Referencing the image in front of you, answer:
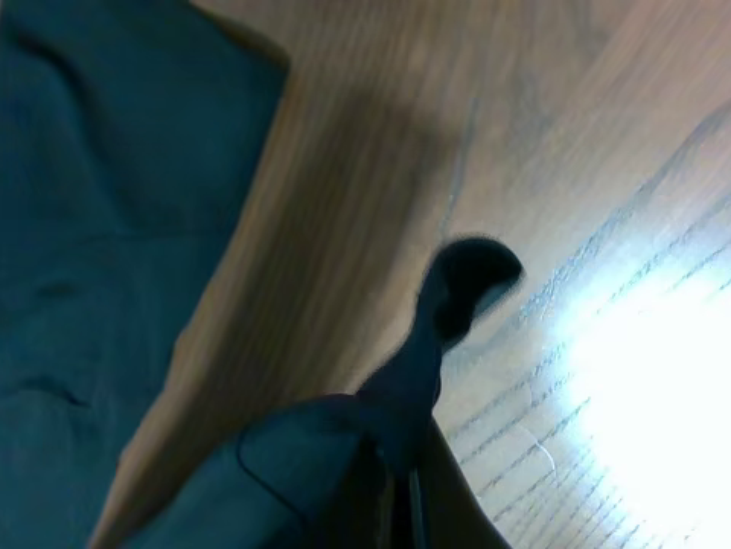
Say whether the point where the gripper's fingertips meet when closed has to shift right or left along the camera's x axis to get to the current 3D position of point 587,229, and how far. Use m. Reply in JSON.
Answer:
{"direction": "right", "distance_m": 0.084}

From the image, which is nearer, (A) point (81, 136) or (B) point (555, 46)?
(B) point (555, 46)

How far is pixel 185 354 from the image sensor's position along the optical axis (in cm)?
27.9

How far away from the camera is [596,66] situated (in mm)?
178

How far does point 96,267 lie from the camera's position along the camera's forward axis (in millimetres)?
277

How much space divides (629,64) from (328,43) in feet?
0.388

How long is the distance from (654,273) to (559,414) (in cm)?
7.8

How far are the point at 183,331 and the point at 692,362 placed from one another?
0.249m

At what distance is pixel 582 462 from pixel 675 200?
0.129 meters

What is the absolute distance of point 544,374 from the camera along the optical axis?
221 mm

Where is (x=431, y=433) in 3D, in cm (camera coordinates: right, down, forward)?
(1.1, 2.7, 8.4)

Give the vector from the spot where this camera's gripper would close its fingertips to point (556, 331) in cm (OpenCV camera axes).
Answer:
(7.8, -0.9, 11.9)

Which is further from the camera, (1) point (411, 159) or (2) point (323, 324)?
(2) point (323, 324)

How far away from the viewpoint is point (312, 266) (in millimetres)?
239

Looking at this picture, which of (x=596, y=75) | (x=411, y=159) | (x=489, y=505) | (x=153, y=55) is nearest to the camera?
(x=596, y=75)

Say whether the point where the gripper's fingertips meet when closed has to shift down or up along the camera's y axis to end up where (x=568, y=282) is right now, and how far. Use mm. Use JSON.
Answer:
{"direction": "up", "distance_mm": 31}

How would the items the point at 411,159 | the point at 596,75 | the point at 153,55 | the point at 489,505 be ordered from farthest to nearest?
the point at 489,505 → the point at 153,55 → the point at 411,159 → the point at 596,75

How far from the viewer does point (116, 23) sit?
0.755 ft

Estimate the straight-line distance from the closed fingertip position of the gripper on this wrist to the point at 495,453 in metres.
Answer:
0.167

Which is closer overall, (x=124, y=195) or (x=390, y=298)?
(x=390, y=298)

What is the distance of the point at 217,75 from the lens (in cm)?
22.4

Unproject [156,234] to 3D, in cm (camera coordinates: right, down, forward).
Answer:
(-10.6, -2.1, 25.9)

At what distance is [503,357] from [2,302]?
0.948ft

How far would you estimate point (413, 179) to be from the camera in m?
0.212

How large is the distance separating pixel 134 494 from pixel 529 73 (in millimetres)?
335

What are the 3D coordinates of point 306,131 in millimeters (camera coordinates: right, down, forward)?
(-25, -63, 219)

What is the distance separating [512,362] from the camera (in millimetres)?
224
